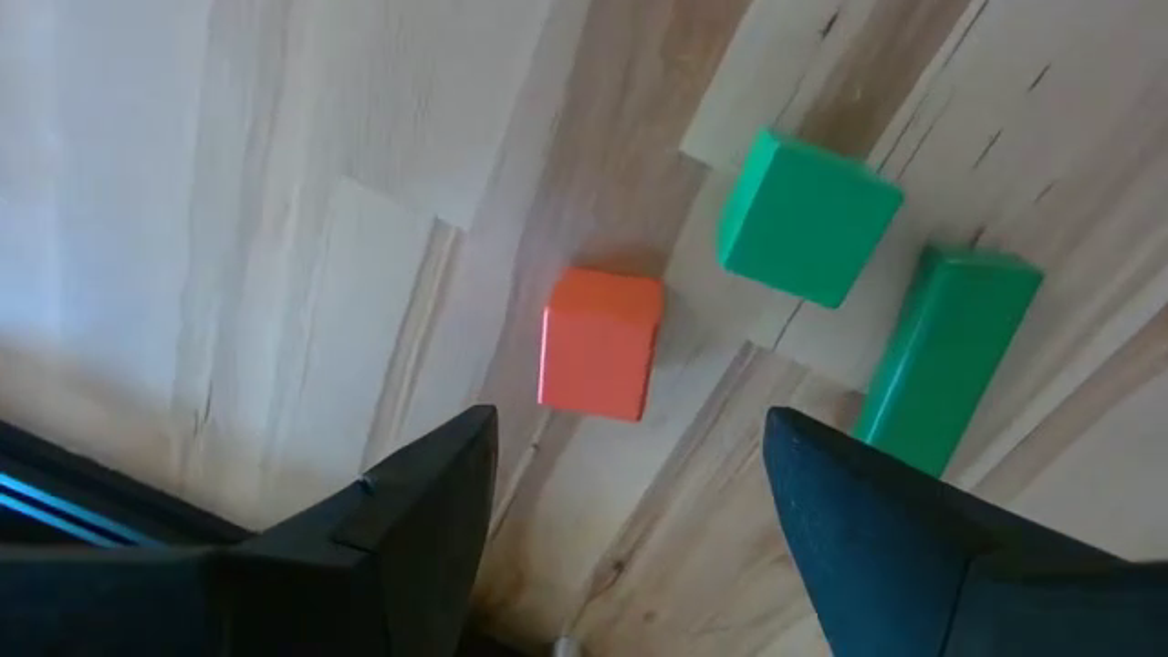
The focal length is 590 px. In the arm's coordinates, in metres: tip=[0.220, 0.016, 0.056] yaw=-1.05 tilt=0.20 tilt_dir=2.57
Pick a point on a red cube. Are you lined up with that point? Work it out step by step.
Red cube: at (599, 342)
Spot straight below the gripper: (663, 317)
Offset right in the picture ≈ -0.016 m
Offset up in the picture ≈ -0.006 m
Picture right, in the arm's axes = (cos(yaw), sin(yaw)) = (cos(-1.05), sin(-1.05)) = (0.498, -0.867)
Picture up, in the arm's axes = (-sin(yaw), cos(yaw)) = (0.867, 0.498)
Move = offset right × picture right + offset up × picture up = -0.016 × (0.498, -0.867) + (-0.006) × (0.867, 0.498) = (-0.013, 0.011) m
Target = tip + move = (0.220, 0.016) + (-0.013, 0.011) = (0.207, 0.027) m
Length of the move = √((-0.013)² + 0.011²) = 0.017 m
Lined up (within 0.02 m)? 0.017 < 0.02, so yes
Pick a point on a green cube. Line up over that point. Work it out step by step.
Green cube: at (805, 216)
Spot straight below the gripper: (663, 317)
Offset right in the picture ≈ 0.031 m
Offset up in the picture ≈ 0.032 m
Picture right, in the arm's axes = (cos(yaw), sin(yaw)) = (cos(-1.05), sin(-1.05)) = (0.498, -0.867)
Picture up, in the arm's axes = (-sin(yaw), cos(yaw)) = (0.867, 0.498)
Move = offset right × picture right + offset up × picture up = 0.031 × (0.498, -0.867) + 0.032 × (0.867, 0.498) = (0.043, -0.011) m
Target = tip + move = (0.220, 0.016) + (0.043, -0.011) = (0.263, 0.005) m
Length of the move = √(0.043² + (-0.011)²) = 0.044 m
Lined up already (within 0.02 m)? 0.044 ≥ 0.02, so no
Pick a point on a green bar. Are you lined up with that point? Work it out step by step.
Green bar: at (949, 356)
Spot straight below the gripper: (663, 317)
Offset right in the picture ≈ 0.076 m
Offset up in the picture ≈ -0.008 m
Picture right, in the arm's axes = (cos(yaw), sin(yaw)) = (cos(-1.05), sin(-1.05)) = (0.498, -0.867)
Picture up, in the arm's axes = (-sin(yaw), cos(yaw)) = (0.867, 0.498)
Move = offset right × picture right + offset up × picture up = 0.076 × (0.498, -0.867) + (-0.008) × (0.867, 0.498) = (0.031, -0.070) m
Target = tip + move = (0.220, 0.016) + (0.031, -0.070) = (0.251, -0.054) m
Length of the move = √(0.031² + (-0.070)²) = 0.077 m
Lined up (within 0.02 m)? 0.077 ≥ 0.02, so no
